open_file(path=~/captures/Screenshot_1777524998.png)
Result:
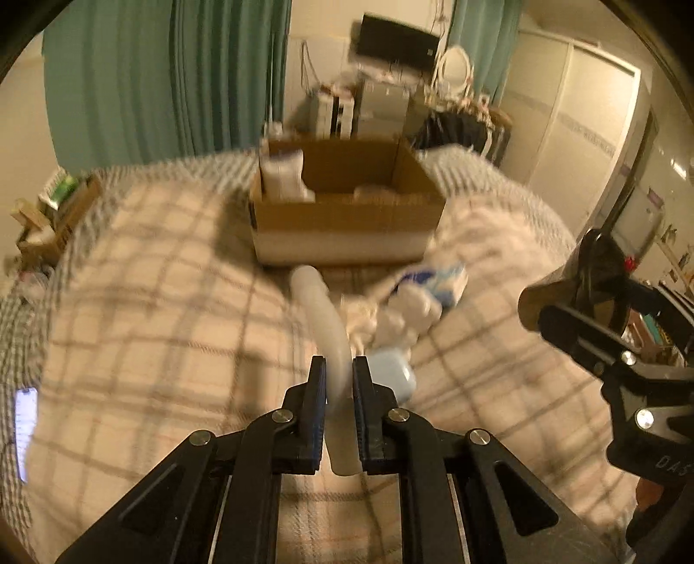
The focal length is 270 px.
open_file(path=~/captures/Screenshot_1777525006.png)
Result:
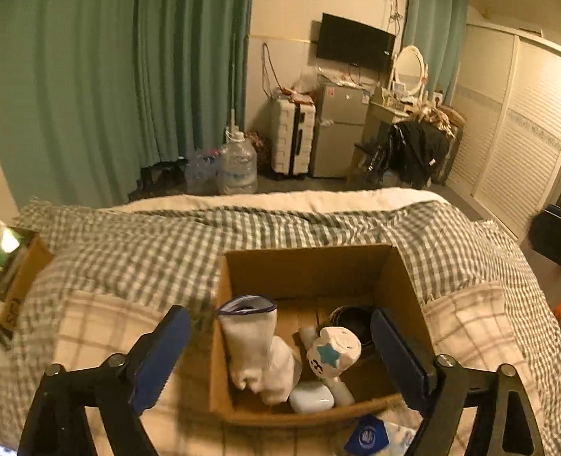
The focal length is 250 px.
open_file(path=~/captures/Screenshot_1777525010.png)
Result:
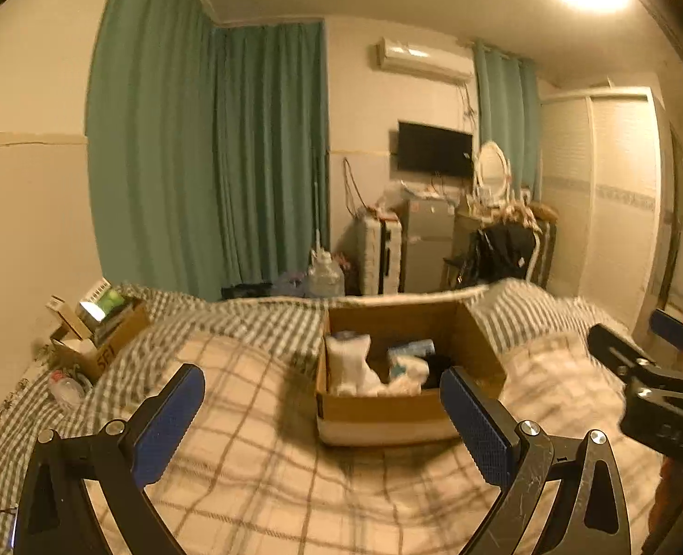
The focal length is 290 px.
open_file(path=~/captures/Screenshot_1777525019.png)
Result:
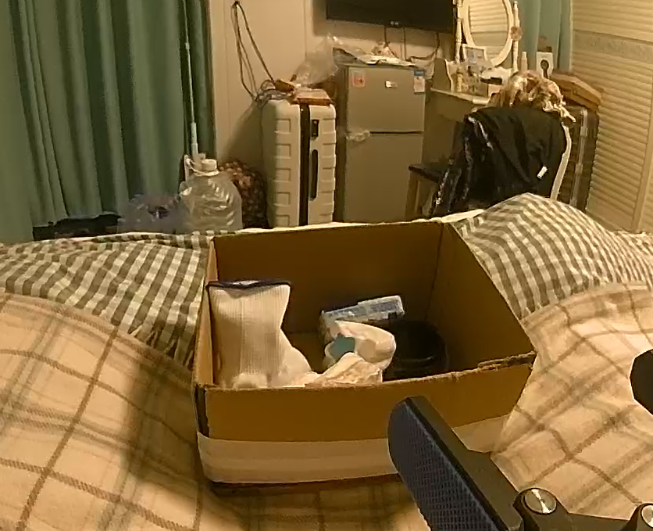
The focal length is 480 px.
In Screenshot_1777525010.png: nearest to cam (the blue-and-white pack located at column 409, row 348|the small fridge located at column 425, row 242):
The blue-and-white pack
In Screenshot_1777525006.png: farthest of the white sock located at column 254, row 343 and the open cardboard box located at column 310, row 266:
The open cardboard box
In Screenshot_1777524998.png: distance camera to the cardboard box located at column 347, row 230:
277 mm
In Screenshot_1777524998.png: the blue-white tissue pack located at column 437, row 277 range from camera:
255 mm
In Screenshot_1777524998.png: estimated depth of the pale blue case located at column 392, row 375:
208 mm
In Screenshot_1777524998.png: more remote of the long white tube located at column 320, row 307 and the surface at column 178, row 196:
The surface at column 178, row 196
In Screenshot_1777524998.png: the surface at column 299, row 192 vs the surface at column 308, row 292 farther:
The surface at column 299, row 192
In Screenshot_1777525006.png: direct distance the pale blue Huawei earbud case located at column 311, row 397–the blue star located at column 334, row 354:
62 mm
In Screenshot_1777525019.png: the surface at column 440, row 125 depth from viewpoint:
2257 mm
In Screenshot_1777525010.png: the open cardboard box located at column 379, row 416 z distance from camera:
272 mm
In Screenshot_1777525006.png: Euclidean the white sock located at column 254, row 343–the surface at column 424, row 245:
323 mm
